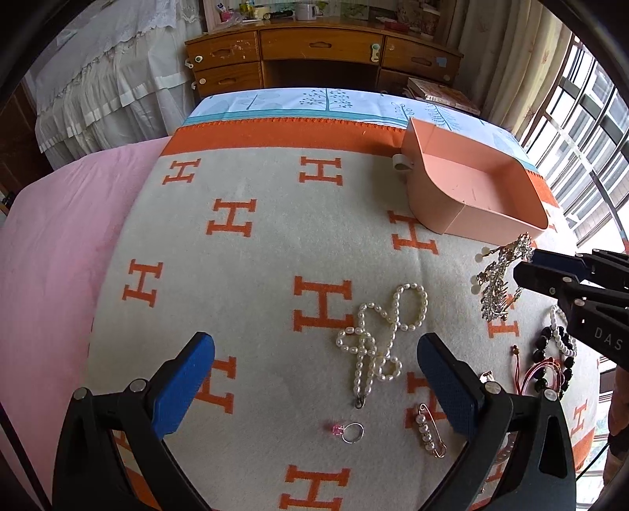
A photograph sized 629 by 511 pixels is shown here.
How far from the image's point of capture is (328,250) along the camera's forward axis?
0.205m

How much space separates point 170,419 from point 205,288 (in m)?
0.139

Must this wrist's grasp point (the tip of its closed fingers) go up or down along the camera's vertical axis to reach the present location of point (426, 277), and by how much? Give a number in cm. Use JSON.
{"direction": "up", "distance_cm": 2.5}

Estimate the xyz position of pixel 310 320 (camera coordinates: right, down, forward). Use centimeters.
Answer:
(-0.2, 4.1, 17.9)

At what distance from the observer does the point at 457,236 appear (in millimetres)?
213

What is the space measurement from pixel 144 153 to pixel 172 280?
532 mm

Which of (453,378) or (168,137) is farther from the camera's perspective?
(168,137)

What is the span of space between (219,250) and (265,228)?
0.047 m

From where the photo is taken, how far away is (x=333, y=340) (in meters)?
0.173

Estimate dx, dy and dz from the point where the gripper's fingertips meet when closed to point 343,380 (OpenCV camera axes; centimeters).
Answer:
(2.2, 4.7, 2.9)

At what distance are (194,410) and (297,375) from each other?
8.8cm

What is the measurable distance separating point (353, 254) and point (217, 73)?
1.132 meters

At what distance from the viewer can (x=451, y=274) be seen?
19.5 centimetres

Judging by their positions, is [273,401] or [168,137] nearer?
[273,401]

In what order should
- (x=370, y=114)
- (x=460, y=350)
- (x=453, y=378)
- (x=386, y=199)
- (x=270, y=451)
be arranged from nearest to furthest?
(x=453, y=378) < (x=270, y=451) < (x=460, y=350) < (x=386, y=199) < (x=370, y=114)

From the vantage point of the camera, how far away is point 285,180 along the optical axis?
0.792 feet

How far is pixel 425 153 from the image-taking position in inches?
10.45

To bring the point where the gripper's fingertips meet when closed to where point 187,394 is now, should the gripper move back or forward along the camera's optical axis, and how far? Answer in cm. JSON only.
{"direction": "back", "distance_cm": 5.2}

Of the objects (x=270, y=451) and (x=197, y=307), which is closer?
(x=270, y=451)

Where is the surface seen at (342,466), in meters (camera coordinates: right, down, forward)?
(0.021, 0.145, 0.130)

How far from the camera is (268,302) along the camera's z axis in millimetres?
185

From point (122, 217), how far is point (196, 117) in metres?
0.263

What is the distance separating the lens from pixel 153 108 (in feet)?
2.621

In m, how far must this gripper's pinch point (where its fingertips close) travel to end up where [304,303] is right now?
0.055

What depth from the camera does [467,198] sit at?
235 mm

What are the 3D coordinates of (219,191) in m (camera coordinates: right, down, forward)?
(-0.100, -0.080, 0.236)

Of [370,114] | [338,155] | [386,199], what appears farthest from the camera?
[370,114]
